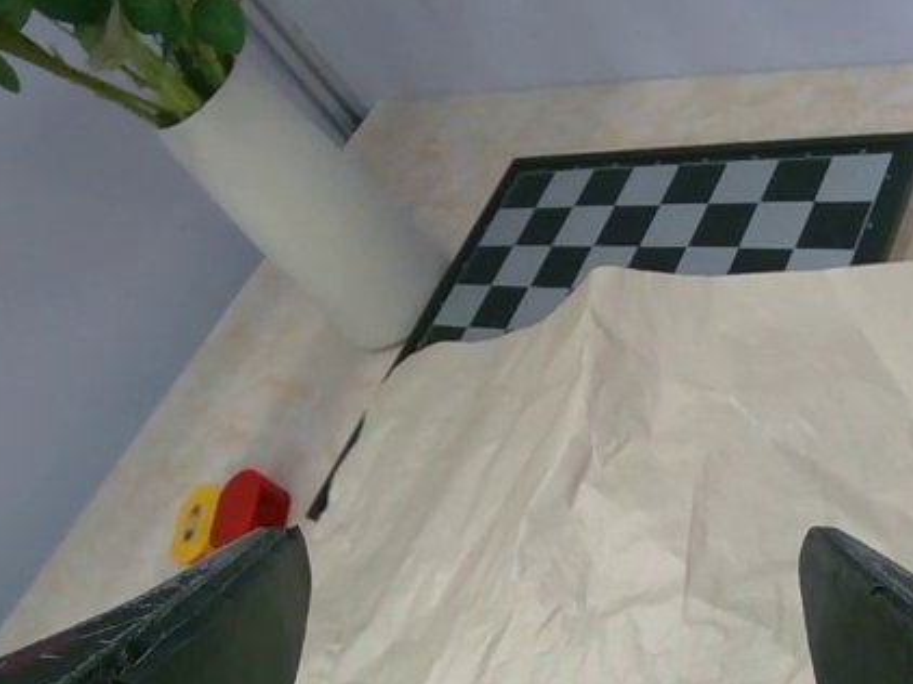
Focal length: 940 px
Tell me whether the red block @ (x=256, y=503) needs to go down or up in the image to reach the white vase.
up
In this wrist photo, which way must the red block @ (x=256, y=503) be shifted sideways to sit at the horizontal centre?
right
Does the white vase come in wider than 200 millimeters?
no
